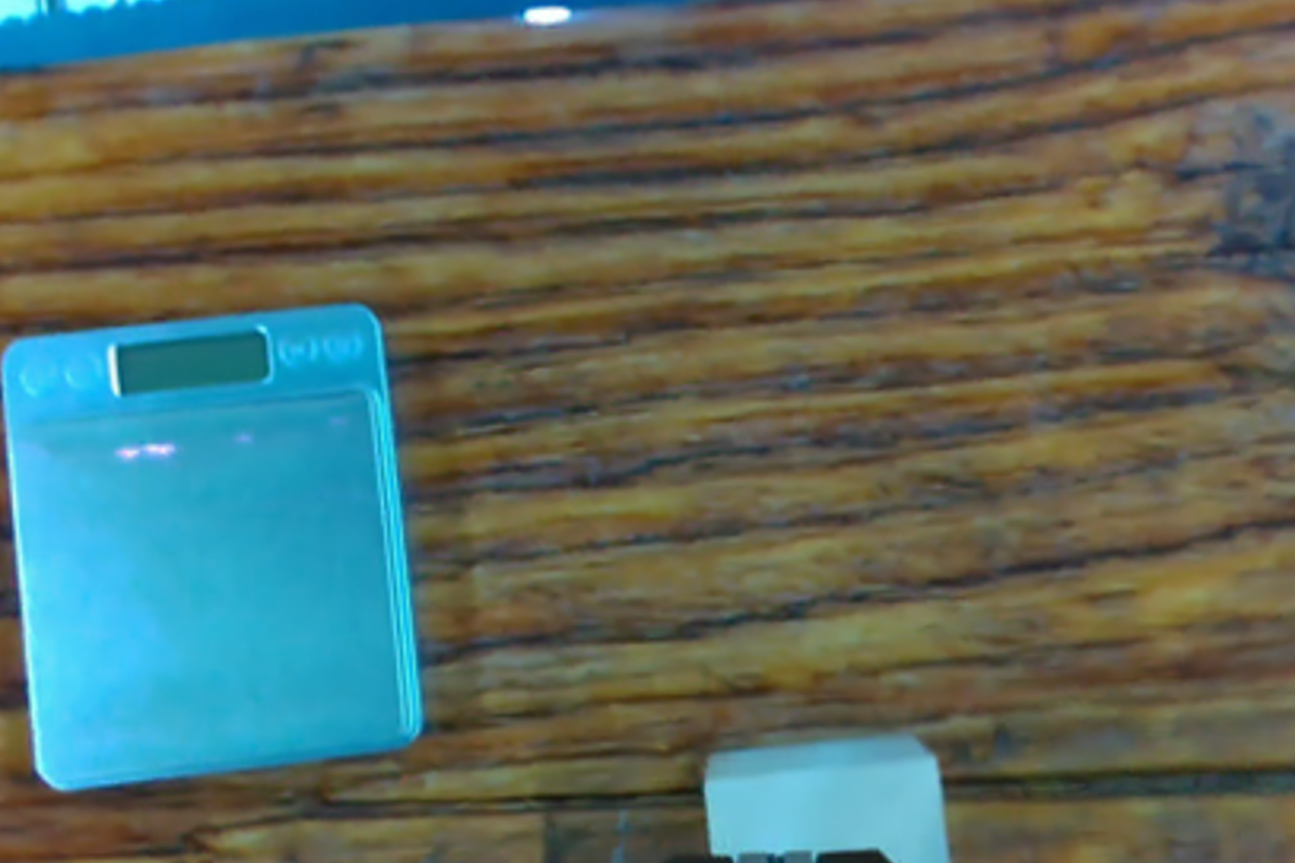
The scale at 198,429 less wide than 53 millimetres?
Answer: no
